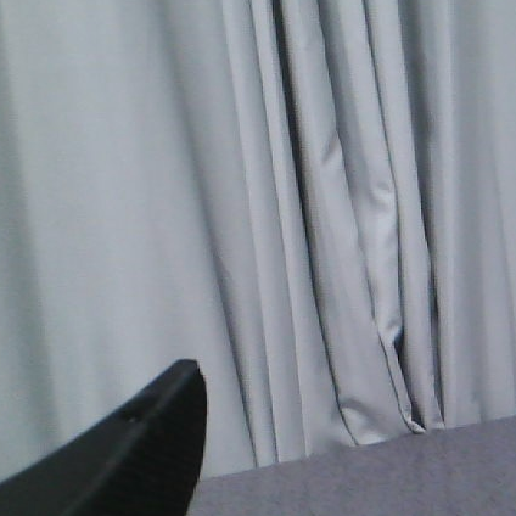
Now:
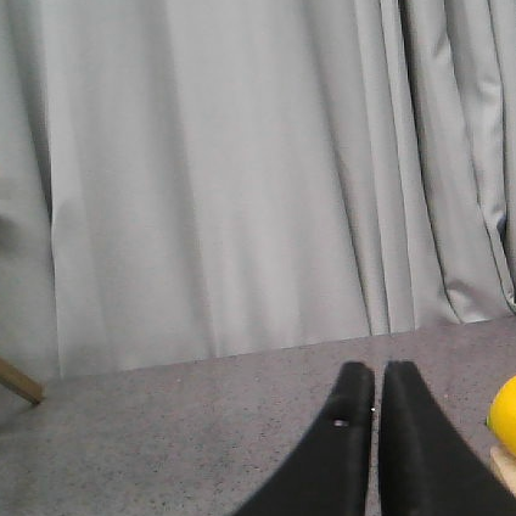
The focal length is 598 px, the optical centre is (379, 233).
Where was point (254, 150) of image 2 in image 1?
[118, 263]
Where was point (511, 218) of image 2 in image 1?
[407, 332]
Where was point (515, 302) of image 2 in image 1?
[413, 420]
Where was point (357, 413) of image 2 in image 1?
on the gripper
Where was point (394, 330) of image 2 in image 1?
[283, 459]
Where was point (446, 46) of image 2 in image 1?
[337, 152]
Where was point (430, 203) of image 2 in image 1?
[322, 315]
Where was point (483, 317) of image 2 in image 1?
[380, 436]
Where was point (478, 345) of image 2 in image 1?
[374, 479]
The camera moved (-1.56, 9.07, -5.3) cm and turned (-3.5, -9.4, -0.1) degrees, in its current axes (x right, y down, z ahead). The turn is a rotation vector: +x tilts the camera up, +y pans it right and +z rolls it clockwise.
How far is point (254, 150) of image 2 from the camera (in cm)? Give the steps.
Match in image 1: (118, 263)
Lens distortion: small
Corrected for the turn = (118, 263) rotated by (3.5, 9.4, 0.1) degrees = (228, 225)
Shift in y = 225 − 150 = 75 px
Pixels from centre = 225 − 233 = -8 px
Depth = (focal length × move down − pixels from centre × move ahead) / shift = (598 × 9.07 − (-8) × (-5.3)) / 75 = (5423.86 − 42.4) / 75 = 5381.46 / 75 = 71.8 cm
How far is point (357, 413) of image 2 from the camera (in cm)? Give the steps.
Match in image 1: it moves with the camera, so can't triangulate
Depth ≈ 9.0 cm
